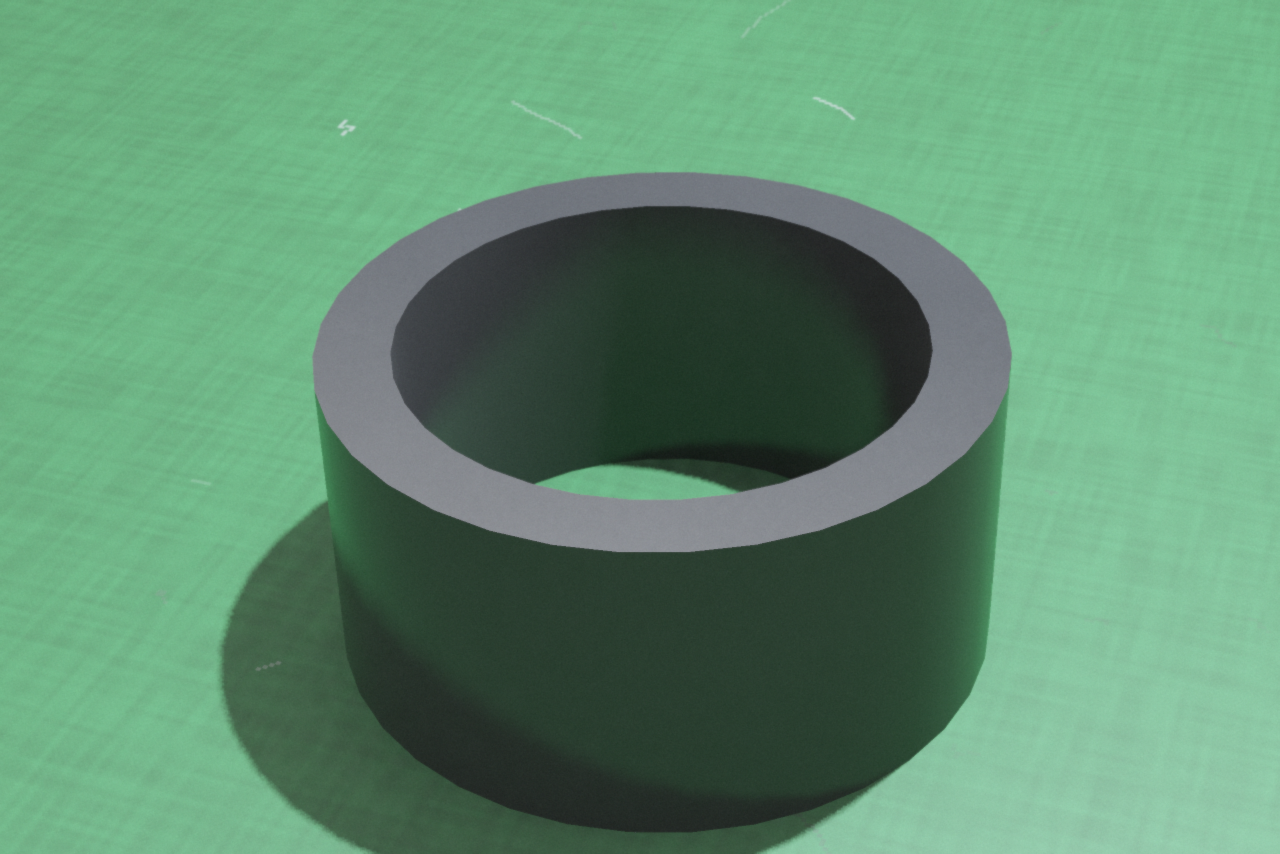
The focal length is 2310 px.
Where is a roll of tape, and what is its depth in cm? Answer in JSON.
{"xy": [664, 600], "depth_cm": 29.0}
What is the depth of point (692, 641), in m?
0.293
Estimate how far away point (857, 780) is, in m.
0.317
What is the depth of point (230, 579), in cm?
36.0
